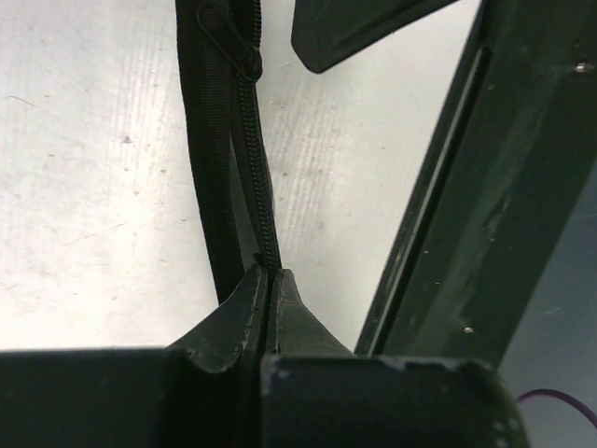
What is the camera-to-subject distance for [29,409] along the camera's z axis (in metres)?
0.03

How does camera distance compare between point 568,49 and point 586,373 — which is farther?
point 586,373

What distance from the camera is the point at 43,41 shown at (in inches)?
9.79

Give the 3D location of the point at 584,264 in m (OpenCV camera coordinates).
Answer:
(0.279, 0.040, 0.398)

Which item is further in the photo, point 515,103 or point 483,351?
point 483,351

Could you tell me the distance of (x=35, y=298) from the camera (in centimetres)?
29.8

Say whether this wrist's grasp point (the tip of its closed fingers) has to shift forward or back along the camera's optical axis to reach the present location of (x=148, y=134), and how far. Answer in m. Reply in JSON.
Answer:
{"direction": "forward", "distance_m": 0.131}

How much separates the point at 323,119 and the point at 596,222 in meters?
0.29

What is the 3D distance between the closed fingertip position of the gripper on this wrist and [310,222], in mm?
179

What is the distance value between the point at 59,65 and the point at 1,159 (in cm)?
7.5

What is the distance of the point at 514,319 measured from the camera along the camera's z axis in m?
0.40

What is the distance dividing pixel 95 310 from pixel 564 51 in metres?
0.42

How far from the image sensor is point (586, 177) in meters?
0.37

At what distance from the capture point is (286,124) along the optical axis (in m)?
0.30

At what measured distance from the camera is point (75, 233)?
11.40 inches

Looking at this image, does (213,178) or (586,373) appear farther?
(586,373)

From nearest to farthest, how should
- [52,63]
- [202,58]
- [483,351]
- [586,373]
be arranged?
1. [202,58]
2. [52,63]
3. [483,351]
4. [586,373]

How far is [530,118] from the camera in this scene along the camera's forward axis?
0.34 metres

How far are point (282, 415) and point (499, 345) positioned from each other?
0.44m

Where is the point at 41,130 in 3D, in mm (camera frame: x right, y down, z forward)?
(-172, -63, 264)

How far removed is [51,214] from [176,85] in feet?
0.42

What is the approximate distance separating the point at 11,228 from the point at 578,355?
550mm

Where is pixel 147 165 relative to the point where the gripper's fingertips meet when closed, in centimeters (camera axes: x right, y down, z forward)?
(-9.8, -6.0, 13.7)

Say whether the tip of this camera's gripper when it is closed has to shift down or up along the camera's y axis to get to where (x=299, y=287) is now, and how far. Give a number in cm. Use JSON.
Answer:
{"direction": "down", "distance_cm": 3.5}

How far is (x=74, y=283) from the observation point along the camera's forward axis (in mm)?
300

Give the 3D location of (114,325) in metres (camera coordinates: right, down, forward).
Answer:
(-0.148, 0.081, 0.318)

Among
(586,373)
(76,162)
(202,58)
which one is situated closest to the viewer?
(202,58)
